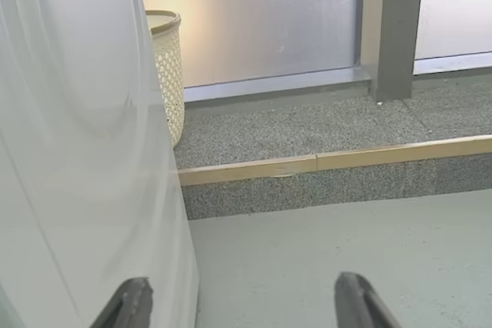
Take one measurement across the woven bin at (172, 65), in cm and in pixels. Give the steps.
Physical size ~ 21.3 cm
Opposite edges: (162, 10), (183, 120)
Size in pixels = sqrt((183 - 162)**2 + (120 - 10)**2) = 112 px
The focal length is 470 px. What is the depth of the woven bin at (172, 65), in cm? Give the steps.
Distance from the camera = focal length * physical size / size in pixels = 470 * 21.3 / 112 = 89.4 cm
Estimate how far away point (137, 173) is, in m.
0.466
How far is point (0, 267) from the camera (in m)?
0.216
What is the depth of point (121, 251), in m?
0.396
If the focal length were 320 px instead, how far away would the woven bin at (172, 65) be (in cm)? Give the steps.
Distance from the camera = focal length * physical size / size in pixels = 320 * 21.3 / 112 = 60.9 cm
